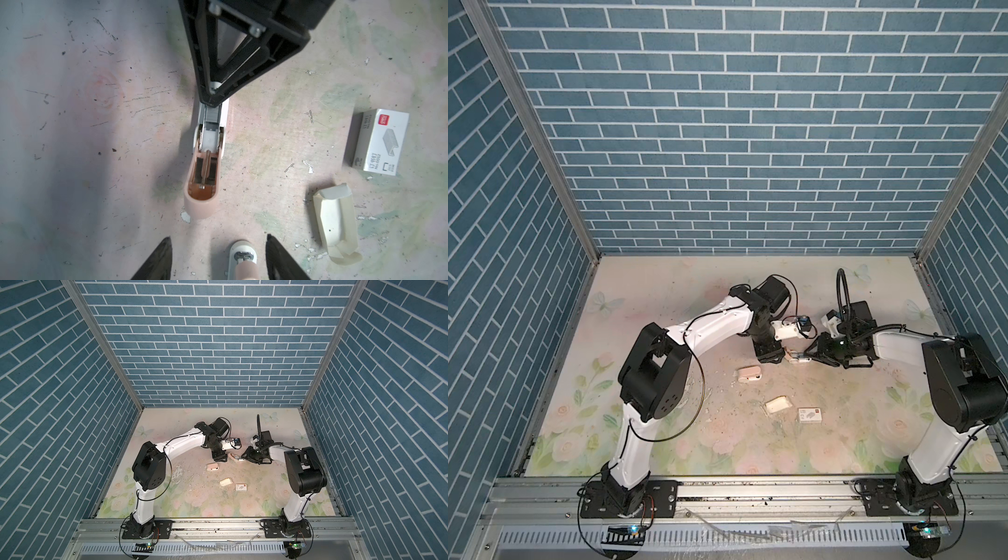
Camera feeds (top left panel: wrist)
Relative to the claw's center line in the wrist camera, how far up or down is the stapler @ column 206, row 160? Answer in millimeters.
up by 24 millimetres
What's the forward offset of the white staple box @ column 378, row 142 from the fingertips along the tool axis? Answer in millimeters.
71 millimetres
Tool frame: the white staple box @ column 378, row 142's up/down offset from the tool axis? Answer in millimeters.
up by 30 millimetres
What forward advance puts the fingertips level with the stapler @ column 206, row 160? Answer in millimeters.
51 millimetres
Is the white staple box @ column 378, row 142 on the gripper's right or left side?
right
